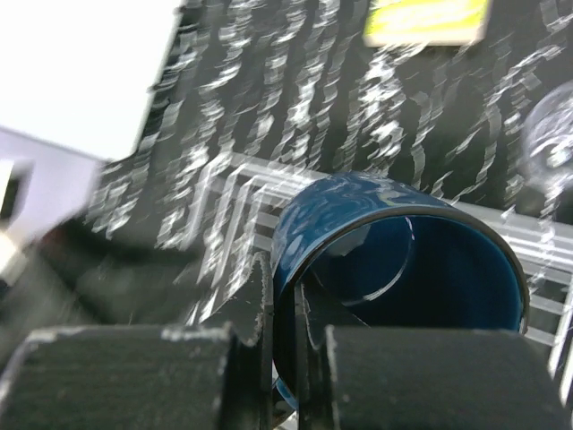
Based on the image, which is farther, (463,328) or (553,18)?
(553,18)

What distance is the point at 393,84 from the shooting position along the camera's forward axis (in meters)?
0.448

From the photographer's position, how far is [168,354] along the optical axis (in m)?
0.033

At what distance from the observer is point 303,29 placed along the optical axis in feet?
1.707

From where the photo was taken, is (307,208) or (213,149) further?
(213,149)

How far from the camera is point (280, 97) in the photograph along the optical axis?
520mm

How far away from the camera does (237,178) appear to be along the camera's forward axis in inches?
20.98

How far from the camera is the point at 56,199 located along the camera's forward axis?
64.5cm

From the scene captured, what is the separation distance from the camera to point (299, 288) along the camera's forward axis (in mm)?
105

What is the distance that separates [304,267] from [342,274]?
3.30 inches

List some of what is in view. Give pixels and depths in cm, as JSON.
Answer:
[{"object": "dark blue cup", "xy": [403, 260], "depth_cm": 18.5}]

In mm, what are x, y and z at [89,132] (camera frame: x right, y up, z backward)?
(-331, 143, -573)

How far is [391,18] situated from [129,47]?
1.394 feet

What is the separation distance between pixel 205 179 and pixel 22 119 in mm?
286

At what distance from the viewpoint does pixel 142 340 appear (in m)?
0.033

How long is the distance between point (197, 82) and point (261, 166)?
21.2cm

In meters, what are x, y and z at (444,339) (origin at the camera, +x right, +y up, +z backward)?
(0.015, -0.012, -0.033)
